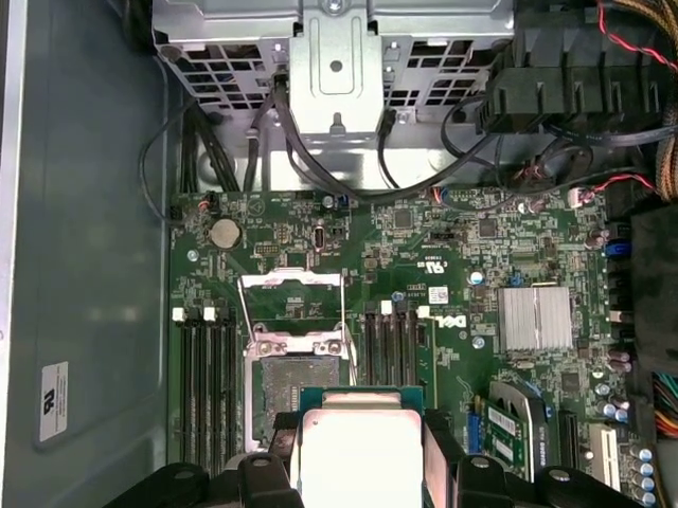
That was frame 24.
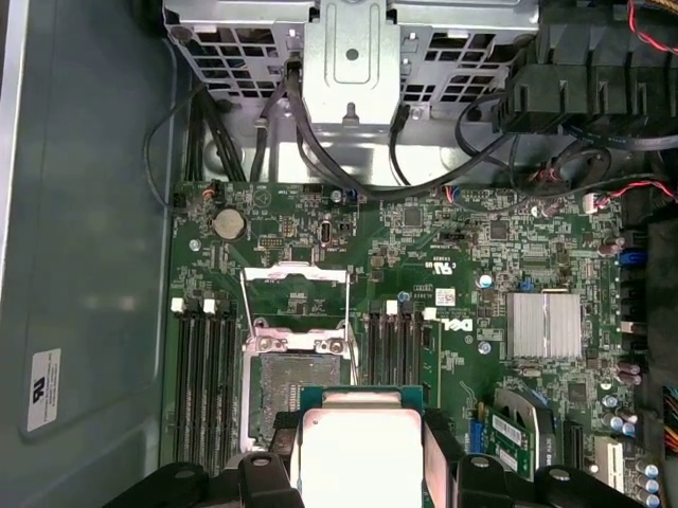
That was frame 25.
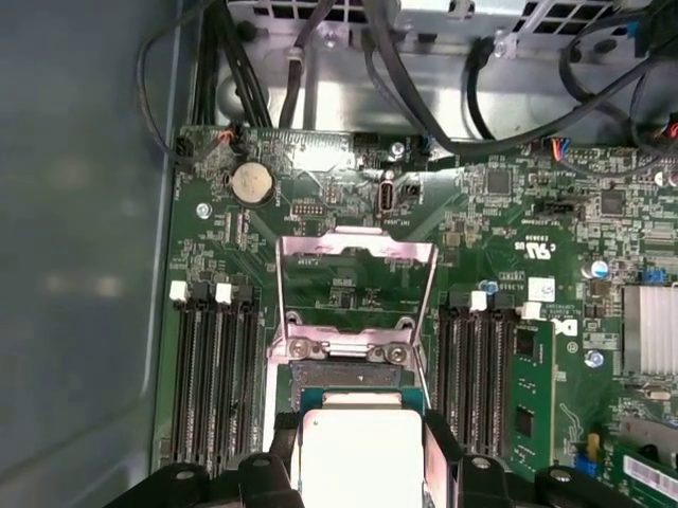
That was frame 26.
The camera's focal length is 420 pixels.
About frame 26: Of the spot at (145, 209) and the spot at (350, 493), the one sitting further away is the spot at (145, 209).
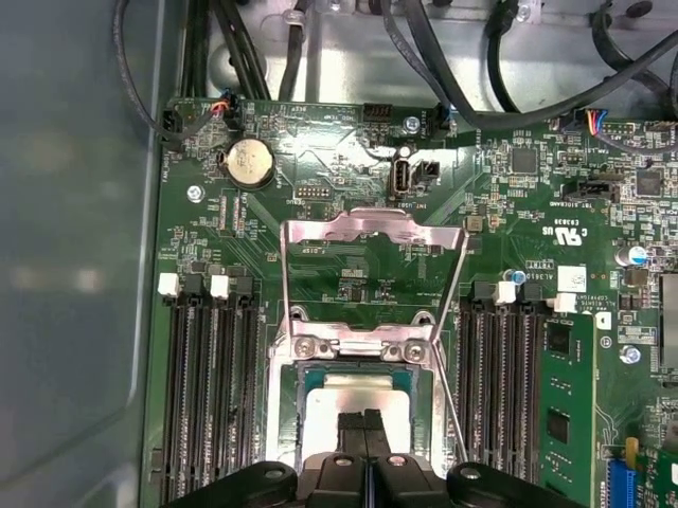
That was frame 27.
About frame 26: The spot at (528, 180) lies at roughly 21 cm from the camera.
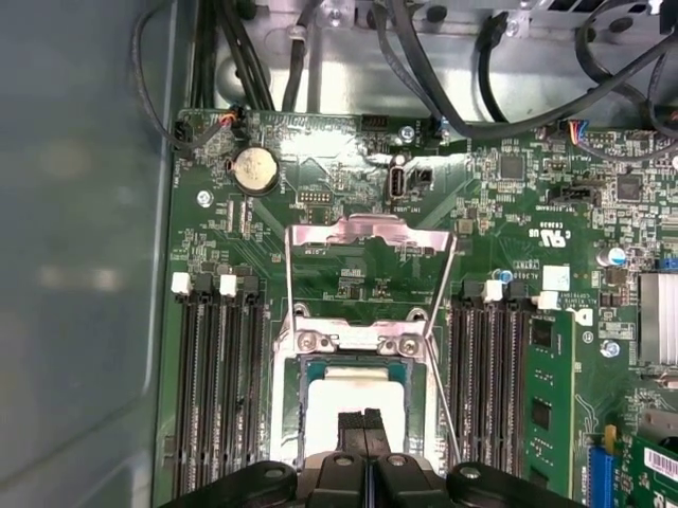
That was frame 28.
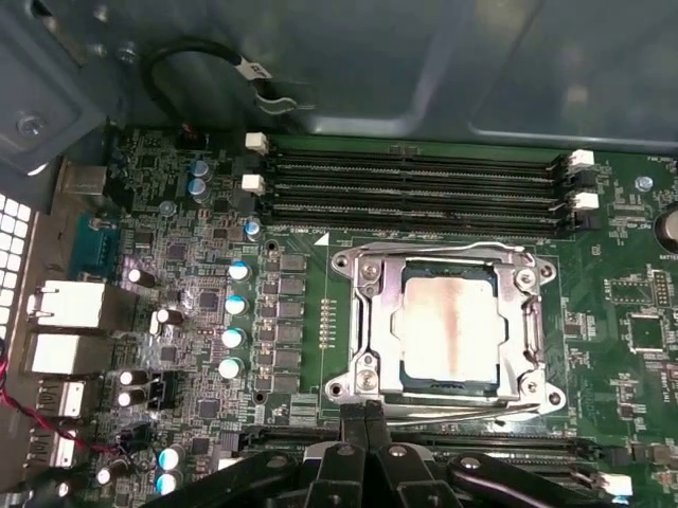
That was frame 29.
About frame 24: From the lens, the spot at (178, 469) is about 10 cm away.
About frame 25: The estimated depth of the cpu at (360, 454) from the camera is 14 cm.
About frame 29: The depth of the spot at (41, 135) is 13 cm.
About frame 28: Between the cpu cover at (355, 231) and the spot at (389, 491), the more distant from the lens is the cpu cover at (355, 231).
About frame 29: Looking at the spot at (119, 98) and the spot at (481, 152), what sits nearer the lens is the spot at (119, 98).
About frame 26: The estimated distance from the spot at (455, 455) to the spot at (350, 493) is 5 cm.
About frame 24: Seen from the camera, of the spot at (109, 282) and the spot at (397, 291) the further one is the spot at (397, 291).
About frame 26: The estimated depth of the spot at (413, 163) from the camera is 21 cm.
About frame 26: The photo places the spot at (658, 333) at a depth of 20 cm.
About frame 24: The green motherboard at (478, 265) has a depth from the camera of 29 cm.
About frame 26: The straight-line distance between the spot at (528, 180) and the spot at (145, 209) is 18 cm.
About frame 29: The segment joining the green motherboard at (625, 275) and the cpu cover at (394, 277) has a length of 11 cm.
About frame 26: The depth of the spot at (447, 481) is 11 cm.
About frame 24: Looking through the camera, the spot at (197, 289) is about 29 cm away.
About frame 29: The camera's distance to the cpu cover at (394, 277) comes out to 18 cm.
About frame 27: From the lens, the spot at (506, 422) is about 18 cm away.
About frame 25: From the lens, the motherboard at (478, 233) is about 28 cm away.
